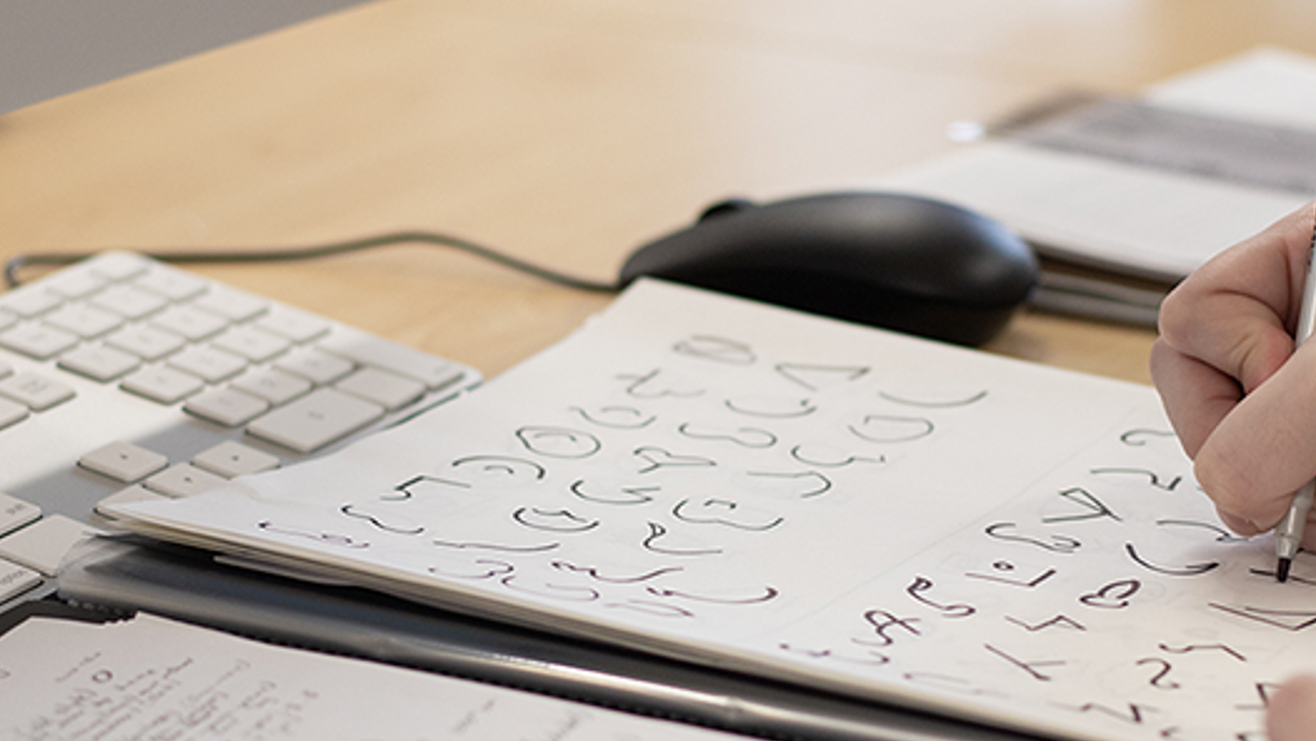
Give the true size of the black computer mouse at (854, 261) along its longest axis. 4.2 inches
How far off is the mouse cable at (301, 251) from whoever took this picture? 41.4 inches
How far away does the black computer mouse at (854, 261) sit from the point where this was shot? 36.7 inches
